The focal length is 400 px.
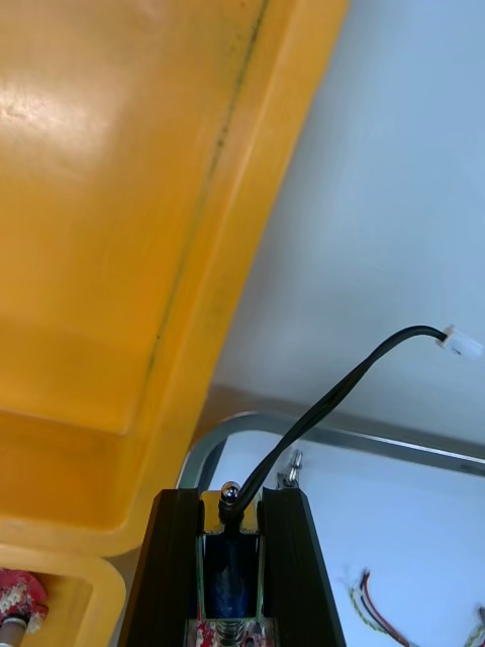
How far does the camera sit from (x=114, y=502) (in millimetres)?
190

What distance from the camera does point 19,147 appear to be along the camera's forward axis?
0.183 meters

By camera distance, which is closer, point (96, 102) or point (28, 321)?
point (96, 102)

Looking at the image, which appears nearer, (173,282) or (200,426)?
(173,282)

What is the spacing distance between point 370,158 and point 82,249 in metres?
0.157

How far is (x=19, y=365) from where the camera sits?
0.705 ft

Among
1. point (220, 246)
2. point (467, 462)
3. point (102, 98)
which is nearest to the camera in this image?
point (220, 246)

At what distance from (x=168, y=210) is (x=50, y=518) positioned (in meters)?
0.153

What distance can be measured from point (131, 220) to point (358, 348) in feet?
0.490

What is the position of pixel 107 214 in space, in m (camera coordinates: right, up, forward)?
(-0.062, 0.049, 0.197)

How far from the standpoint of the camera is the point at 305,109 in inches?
5.22

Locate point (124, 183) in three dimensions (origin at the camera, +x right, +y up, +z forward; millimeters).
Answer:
(-53, 64, 194)

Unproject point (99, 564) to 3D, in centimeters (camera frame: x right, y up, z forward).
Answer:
(-6.2, -11.6, 18.2)

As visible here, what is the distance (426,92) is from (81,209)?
0.606 feet

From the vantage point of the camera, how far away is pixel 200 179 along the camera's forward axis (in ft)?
0.650

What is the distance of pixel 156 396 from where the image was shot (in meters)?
0.185

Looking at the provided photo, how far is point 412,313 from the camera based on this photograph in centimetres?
23.9

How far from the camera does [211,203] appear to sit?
201 mm

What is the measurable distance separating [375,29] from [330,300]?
0.136 meters

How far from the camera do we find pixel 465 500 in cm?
29.0

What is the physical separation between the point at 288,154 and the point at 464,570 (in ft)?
1.163

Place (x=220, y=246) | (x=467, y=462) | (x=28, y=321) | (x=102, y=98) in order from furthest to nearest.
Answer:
(x=467, y=462), (x=28, y=321), (x=102, y=98), (x=220, y=246)

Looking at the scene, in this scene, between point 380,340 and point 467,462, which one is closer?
point 380,340
